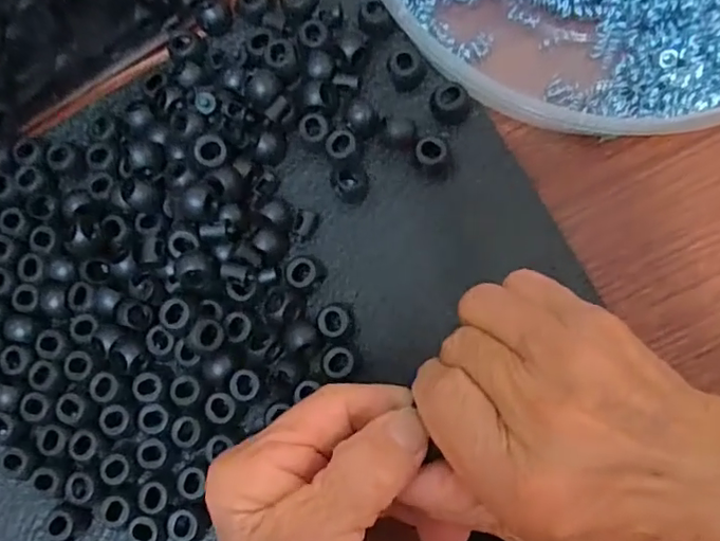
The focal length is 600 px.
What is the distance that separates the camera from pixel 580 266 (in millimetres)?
268

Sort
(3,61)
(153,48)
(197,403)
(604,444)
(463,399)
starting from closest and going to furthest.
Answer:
(604,444)
(463,399)
(197,403)
(3,61)
(153,48)

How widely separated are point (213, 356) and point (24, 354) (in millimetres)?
94

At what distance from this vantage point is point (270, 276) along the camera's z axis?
0.281 m

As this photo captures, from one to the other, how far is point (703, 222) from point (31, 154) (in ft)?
1.066

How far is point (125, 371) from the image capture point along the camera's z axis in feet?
0.900

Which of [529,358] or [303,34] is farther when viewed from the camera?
[303,34]

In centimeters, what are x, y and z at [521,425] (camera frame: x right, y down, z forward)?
(4.6, 4.4, 16.5)

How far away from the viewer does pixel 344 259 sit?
28.9cm

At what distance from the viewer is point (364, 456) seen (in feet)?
0.585

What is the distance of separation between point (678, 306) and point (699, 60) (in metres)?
0.103

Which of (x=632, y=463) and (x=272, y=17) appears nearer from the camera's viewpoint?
(x=632, y=463)

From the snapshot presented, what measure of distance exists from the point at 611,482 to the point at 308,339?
0.476 ft

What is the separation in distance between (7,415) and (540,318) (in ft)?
0.804

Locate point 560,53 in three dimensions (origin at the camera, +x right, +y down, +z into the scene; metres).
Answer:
(0.099, -0.105, 0.312)

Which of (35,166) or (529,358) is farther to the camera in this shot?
(35,166)

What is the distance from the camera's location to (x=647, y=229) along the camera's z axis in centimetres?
27.4

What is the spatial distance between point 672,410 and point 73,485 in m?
0.246

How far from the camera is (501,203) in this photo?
282 millimetres

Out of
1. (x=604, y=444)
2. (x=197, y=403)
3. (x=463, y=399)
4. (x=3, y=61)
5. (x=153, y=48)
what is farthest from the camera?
(x=153, y=48)

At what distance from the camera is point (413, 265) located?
284 millimetres

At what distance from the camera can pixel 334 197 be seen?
0.970ft

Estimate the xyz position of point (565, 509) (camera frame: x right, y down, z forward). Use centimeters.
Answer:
(5.5, 6.4, 15.3)
